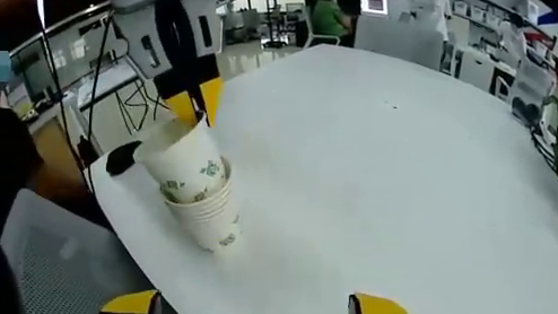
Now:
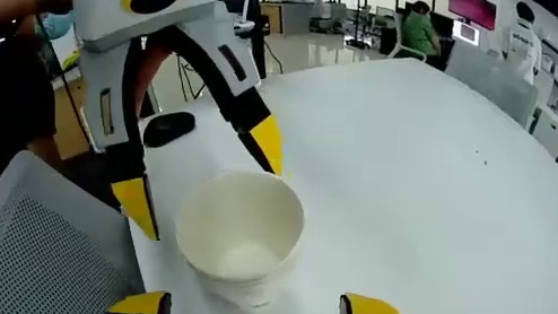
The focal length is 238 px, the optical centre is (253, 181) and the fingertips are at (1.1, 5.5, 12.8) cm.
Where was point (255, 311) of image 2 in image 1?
[227, 255]
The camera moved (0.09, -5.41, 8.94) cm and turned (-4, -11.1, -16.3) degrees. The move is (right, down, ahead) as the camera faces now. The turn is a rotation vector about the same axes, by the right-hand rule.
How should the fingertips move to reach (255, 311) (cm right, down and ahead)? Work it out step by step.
Same point in image 1: (227, 255)
Lens distortion: too large to triangulate
Depth ≈ 19.5 cm
Right of the camera ≈ 0.2 cm
Down from the camera ≈ 11.9 cm
From the fingertips = (right, down, depth) − fingertips = (0.2, 11.9, 19.5) − (1.1, 5.5, 12.8) = (-0.9, 6.4, 6.7) cm
If I closed now, would that point be between the fingertips? no
